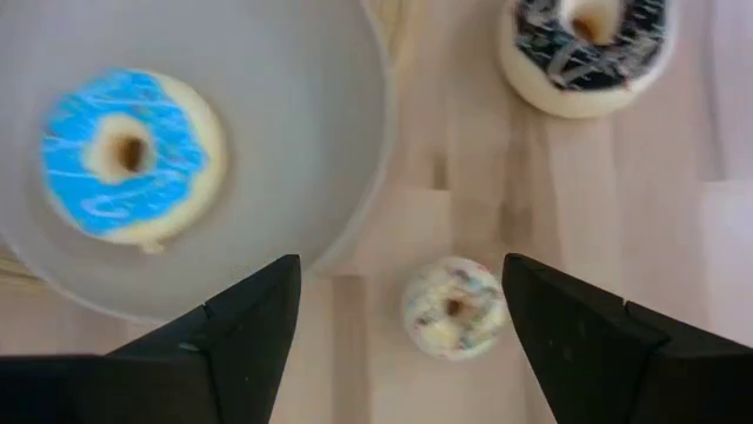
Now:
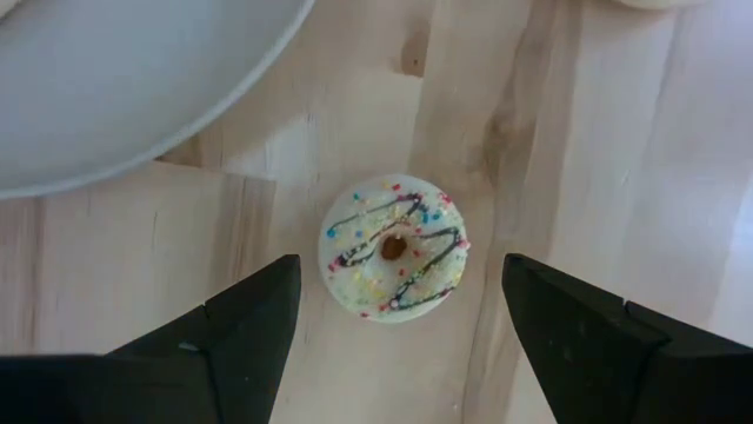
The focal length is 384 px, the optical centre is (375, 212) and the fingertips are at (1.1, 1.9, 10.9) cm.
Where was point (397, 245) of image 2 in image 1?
[455, 305]
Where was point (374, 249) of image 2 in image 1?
[440, 310]
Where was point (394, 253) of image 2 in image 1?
[454, 310]
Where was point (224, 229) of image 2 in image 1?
[336, 314]
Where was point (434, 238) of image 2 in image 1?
[480, 296]
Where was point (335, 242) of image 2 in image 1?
[414, 310]
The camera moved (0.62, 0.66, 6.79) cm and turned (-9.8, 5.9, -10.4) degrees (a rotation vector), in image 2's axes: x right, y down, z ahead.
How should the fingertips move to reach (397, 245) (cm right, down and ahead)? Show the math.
Match in image 1: (455, 305)
Lens distortion: small
Without the rotation = (455, 305) rotated by (9.8, -5.9, 10.4) degrees = (401, 246)
Shift in x = 401 - 397 = 4 px, too small to triangulate
Estimated depth: about 12.7 cm
Right of the camera = (x - centre x) * depth / focal length = (397 - 375) * 12.7 / 384 = 0.7 cm
Down from the camera = (y - centre y) * depth / focal length = (245 - 212) * 12.7 / 384 = 1.1 cm
Offset = (right, down, depth) - fingertips = (0.7, 1.1, 12.7) - (1.1, 1.9, 10.9) = (-0.4, -0.8, 1.8) cm
Between the fingers? no
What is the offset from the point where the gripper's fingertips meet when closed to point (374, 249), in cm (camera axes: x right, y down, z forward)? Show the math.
Match in image 1: (440, 310)
Lens distortion: small
Without the rotation = (440, 310) rotated by (9.8, -5.9, 10.4) degrees = (387, 248)
Shift in x = 387 - 374 = 13 px
Pixels from centre = 387 - 375 = 12 px
Depth = (focal length * move right - pixels from centre * move ahead) / shift = (384 * 0.62 - 12 * 6.79) / 13 = (238.08 - 81.48) / 13 = 156.6 / 13 = 12.0 cm
Right of the camera = (x - centre x) * depth / focal length = (374 - 375) * 12.0 / 384 = 0.0 cm
Down from the camera = (y - centre y) * depth / focal length = (249 - 212) * 12.0 / 384 = 1.2 cm
Offset = (right, down, depth) - fingertips = (0.0, 1.2, 12.0) - (1.1, 1.9, 10.9) = (-1.1, -0.7, 1.1) cm
Between the fingers? maybe
